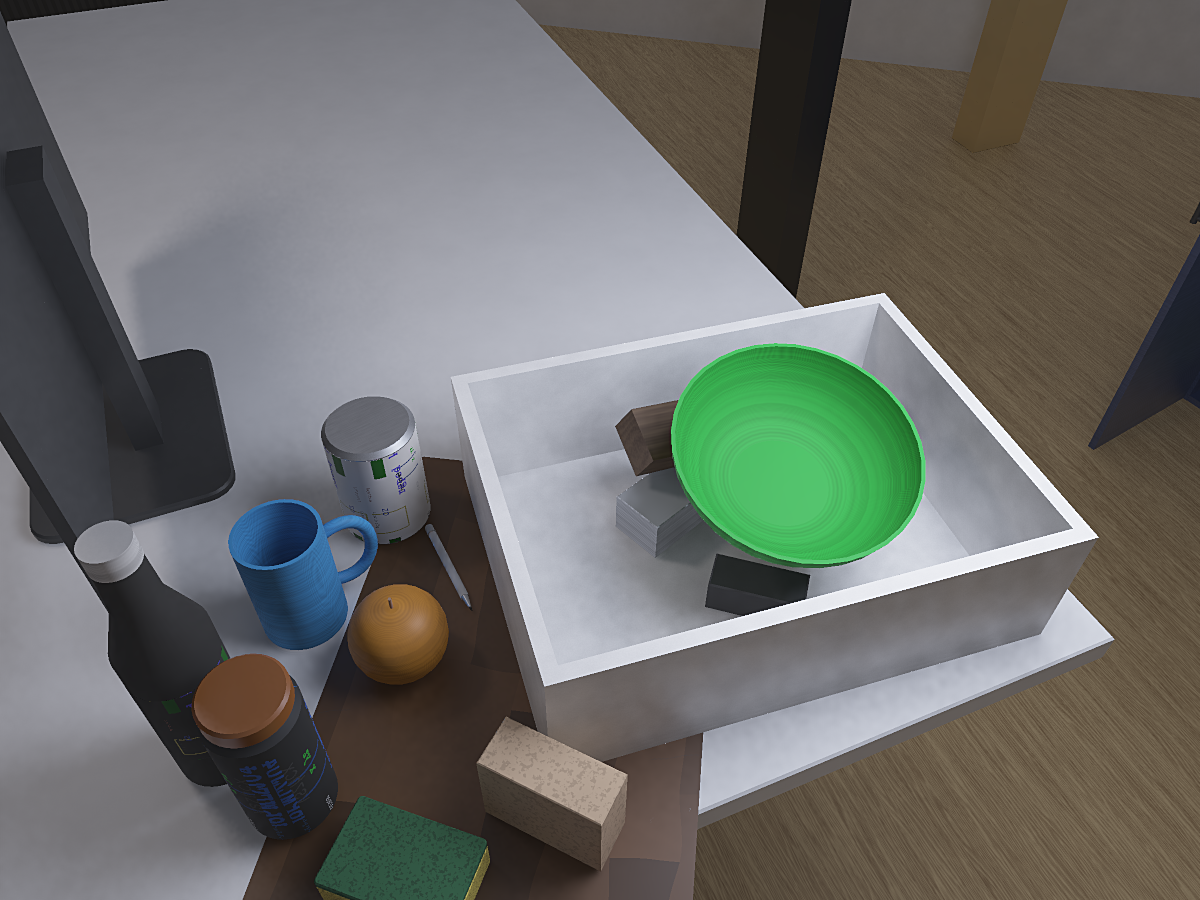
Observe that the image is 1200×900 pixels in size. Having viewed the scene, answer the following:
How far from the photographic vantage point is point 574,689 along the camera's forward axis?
0.587 meters

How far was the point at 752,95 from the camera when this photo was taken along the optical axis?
3.037 metres

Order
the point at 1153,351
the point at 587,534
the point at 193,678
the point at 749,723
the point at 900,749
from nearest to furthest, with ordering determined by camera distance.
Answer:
the point at 193,678 → the point at 749,723 → the point at 587,534 → the point at 900,749 → the point at 1153,351

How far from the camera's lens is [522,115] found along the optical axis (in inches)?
53.66

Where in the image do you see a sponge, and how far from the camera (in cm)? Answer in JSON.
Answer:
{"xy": [401, 858], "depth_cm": 58.7}

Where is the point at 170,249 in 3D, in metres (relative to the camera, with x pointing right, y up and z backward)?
(-0.509, 0.238, -1.117)

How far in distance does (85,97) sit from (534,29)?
2.306 ft

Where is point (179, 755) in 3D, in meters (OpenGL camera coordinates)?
(-0.278, -0.202, -0.623)

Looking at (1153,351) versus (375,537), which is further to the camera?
(1153,351)

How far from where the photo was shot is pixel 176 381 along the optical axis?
936 mm

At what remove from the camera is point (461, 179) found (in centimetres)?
123.5

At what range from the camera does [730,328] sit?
0.822 m

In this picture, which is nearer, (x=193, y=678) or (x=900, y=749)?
(x=193, y=678)

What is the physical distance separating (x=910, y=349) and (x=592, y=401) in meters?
0.279

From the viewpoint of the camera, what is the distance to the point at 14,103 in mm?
801

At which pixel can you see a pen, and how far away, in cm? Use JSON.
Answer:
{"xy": [448, 564], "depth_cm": 78.0}

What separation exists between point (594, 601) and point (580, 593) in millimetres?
14

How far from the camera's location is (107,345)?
788 mm

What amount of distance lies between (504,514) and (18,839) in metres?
0.386
